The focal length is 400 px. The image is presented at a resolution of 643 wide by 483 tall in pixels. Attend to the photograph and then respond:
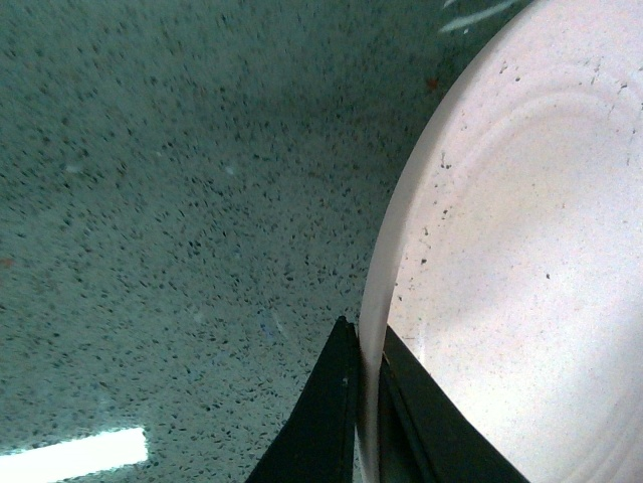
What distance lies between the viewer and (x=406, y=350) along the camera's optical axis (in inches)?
3.31

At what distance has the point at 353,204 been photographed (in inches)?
7.83

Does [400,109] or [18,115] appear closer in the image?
[18,115]

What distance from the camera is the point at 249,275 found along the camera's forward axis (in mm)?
189

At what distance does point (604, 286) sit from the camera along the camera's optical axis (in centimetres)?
15.1

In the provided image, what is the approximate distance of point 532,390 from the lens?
0.14 meters

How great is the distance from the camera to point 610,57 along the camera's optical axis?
127 mm

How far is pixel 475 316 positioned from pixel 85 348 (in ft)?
0.53

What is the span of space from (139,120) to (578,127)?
0.557 feet

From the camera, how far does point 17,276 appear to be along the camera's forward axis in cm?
16.5

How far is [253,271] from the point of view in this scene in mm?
189

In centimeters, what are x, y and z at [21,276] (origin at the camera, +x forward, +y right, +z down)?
(16.5, -12.5, 1.2)

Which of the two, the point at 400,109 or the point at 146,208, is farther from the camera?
the point at 400,109

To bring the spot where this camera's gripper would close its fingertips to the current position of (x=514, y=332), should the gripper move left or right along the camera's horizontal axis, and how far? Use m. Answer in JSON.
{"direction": "right", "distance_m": 0.057}

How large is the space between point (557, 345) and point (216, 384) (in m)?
0.15

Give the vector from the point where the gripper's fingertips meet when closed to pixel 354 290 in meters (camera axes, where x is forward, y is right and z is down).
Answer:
(0.101, 0.008, 0.000)

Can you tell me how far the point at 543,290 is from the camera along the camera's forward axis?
138 millimetres

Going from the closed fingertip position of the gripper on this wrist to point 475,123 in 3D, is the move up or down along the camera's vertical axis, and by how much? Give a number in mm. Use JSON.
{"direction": "up", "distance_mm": 56}

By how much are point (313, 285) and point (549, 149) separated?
0.12 m

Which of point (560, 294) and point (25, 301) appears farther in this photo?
point (25, 301)

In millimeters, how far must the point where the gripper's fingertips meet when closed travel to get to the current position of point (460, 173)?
55

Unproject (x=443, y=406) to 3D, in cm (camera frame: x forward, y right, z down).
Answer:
(7.0, 2.1, 2.8)

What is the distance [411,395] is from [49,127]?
17.5 cm

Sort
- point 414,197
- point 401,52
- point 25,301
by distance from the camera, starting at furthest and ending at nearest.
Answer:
point 401,52 > point 25,301 > point 414,197

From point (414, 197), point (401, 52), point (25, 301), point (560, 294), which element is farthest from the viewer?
point (401, 52)

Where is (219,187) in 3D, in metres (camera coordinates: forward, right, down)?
(0.182, -0.046, -0.027)

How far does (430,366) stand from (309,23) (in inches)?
6.31
